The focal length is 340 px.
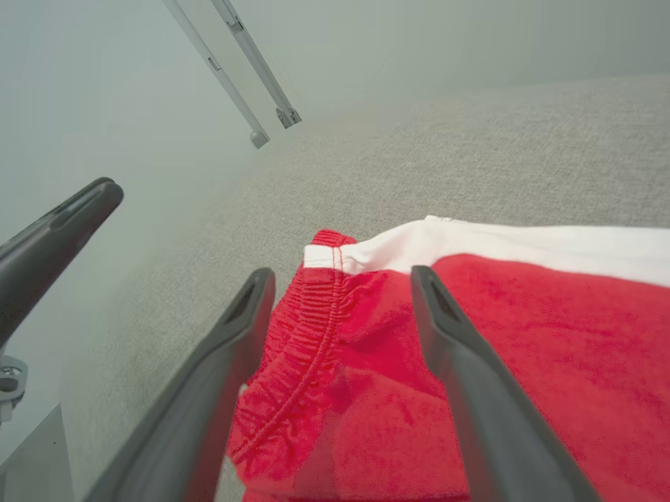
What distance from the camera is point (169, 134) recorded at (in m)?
0.838

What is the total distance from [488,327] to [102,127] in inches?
34.56

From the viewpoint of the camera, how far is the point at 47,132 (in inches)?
25.61

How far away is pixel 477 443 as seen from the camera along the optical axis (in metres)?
0.062

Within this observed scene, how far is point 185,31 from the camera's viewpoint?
84.0 cm

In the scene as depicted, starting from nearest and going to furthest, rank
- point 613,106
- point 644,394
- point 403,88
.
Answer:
point 644,394 < point 613,106 < point 403,88

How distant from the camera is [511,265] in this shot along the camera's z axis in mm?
116

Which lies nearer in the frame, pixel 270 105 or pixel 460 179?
pixel 460 179

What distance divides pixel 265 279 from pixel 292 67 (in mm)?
951

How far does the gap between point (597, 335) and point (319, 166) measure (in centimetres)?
29.4

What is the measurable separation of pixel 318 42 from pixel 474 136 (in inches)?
26.35

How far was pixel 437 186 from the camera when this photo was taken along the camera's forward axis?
23.5 cm

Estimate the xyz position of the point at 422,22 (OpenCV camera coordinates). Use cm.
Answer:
(15.4, -40.1, 60.0)

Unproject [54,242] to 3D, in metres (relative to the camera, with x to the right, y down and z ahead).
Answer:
(-0.119, -0.003, 0.141)

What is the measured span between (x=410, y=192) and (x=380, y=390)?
16.6cm

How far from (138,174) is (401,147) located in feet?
2.368

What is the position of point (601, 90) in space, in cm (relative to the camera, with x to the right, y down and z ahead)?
(18.6, -11.2, 23.7)

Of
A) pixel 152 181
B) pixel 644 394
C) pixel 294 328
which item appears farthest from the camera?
pixel 152 181

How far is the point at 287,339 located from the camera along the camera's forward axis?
145 mm

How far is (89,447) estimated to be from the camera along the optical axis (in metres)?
0.258

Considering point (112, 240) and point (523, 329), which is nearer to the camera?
point (523, 329)

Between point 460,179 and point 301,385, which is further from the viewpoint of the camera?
point 460,179

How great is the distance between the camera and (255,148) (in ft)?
3.400
